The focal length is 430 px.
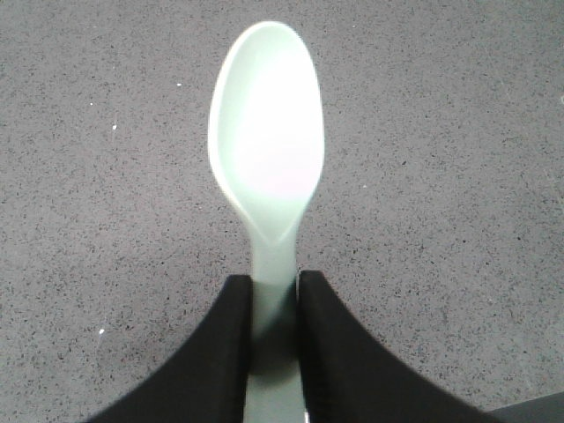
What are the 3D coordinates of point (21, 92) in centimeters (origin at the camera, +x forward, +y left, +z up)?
(46.4, 26.5, 10.7)

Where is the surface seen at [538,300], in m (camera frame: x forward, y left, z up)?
(0.423, -0.255, -0.102)

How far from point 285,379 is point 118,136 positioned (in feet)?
1.297

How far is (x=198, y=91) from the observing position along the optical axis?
485mm

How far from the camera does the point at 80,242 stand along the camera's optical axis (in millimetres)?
408

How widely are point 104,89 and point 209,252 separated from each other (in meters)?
0.216

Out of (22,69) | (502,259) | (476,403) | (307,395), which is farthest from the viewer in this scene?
(22,69)

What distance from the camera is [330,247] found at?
0.427 meters

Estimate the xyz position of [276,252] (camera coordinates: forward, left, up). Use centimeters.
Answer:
(11.7, -0.1, -1.6)

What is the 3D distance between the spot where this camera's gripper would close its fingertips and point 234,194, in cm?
3.2

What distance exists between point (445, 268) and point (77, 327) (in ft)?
1.123

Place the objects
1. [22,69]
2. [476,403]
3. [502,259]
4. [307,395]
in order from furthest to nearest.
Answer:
[22,69] → [502,259] → [476,403] → [307,395]

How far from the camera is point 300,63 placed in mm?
120

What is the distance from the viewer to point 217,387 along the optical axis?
0.068 m

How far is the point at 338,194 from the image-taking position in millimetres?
450

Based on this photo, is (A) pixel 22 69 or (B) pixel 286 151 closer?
(B) pixel 286 151

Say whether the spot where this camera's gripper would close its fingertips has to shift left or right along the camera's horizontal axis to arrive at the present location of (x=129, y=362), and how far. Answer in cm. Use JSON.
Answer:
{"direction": "left", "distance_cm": 12.1}

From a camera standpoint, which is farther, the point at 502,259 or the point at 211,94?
the point at 211,94

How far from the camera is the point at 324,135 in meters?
0.477

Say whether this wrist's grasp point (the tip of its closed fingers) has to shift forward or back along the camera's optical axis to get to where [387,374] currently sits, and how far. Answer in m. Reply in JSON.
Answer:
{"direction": "back", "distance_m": 0.049}

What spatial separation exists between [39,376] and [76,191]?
0.543ft

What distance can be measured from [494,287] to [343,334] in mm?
398

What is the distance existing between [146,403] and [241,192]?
63 mm

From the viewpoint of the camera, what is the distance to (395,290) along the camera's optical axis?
0.415 meters

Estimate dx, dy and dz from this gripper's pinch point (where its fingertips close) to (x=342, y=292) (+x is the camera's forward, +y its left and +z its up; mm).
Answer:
(290, -65, -63)

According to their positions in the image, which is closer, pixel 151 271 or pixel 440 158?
pixel 151 271

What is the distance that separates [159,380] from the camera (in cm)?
7.1
